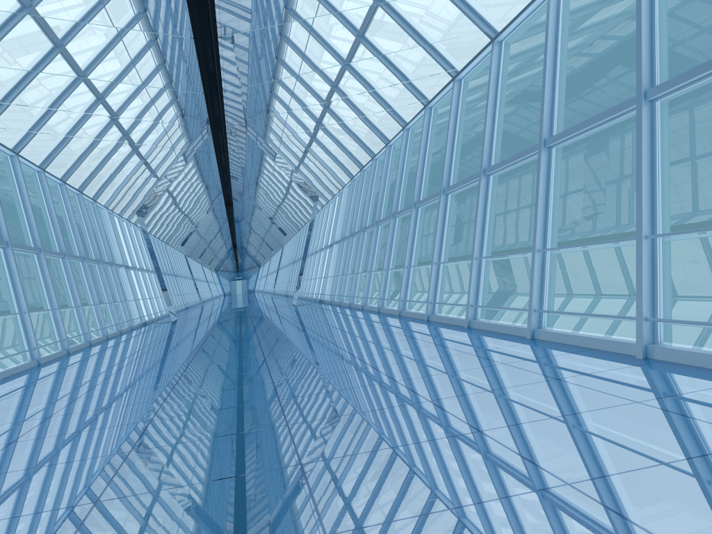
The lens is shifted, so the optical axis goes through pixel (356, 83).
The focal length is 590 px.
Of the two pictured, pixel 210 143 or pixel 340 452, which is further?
pixel 210 143

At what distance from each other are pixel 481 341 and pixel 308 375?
2.22 meters

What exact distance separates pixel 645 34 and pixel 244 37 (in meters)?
4.25

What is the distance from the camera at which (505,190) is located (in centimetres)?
3328

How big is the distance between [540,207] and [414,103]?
6.16m

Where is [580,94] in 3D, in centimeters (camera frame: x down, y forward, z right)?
(83, 4282, 1636)

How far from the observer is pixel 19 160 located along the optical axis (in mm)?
13737

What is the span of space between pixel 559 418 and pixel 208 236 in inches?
1232

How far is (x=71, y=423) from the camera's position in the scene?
194 inches

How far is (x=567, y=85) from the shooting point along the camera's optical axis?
140 feet

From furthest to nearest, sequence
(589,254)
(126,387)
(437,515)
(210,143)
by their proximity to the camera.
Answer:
(589,254), (210,143), (126,387), (437,515)

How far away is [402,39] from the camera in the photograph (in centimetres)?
858

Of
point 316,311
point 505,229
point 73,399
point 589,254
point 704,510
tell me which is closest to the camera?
point 704,510

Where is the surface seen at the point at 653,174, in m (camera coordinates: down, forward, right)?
(0.83, 5.37, 2.71)

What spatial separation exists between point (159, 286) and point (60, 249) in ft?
28.5

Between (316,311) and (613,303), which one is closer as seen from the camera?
(316,311)

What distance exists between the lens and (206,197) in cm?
1801

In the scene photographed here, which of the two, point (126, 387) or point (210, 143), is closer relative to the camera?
point (126, 387)

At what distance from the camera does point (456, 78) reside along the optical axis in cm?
1195

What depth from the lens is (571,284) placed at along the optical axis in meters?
34.2

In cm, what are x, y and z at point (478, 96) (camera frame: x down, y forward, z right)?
(82, 3772, 782)

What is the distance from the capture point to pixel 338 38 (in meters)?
7.70

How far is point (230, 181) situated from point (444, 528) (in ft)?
47.2
